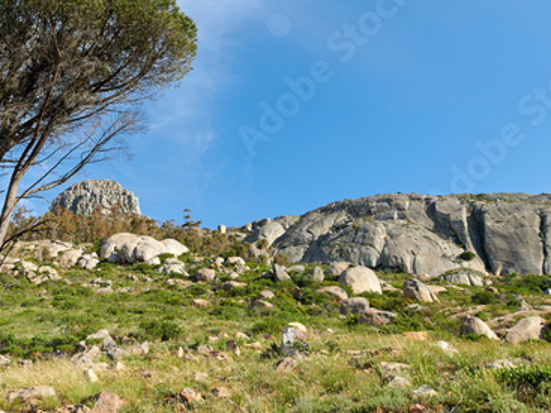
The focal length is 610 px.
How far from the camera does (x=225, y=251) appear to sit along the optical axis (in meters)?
38.2

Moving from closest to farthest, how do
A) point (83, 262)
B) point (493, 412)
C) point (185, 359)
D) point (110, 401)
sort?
point (493, 412) < point (110, 401) < point (185, 359) < point (83, 262)

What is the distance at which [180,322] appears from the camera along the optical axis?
18176 millimetres

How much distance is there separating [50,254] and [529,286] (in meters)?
27.1

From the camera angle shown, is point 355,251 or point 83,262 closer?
point 83,262

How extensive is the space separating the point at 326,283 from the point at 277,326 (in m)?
11.0

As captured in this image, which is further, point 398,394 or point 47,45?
point 47,45

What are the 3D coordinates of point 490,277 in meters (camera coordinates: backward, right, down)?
(-44.61, 13.30, 4.11)

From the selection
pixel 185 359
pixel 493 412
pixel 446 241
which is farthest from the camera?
pixel 446 241

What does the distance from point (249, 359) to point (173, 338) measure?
4.58 m

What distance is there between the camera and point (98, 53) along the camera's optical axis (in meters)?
13.3

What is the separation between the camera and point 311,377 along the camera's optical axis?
9543 mm

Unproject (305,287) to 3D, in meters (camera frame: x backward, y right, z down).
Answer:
(-27.22, 0.92, 3.21)

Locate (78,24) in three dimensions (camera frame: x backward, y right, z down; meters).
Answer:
(-12.65, -4.44, -4.07)

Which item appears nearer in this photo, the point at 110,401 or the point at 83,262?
the point at 110,401

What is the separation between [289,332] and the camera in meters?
13.8

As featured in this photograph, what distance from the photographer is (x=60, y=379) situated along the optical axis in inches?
383

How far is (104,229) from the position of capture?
140 feet

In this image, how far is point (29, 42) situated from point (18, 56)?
1.32 feet

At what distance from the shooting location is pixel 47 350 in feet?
47.2

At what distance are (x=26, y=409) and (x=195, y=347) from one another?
6.00m

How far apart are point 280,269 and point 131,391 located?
20539 millimetres

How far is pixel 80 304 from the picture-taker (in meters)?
20.9
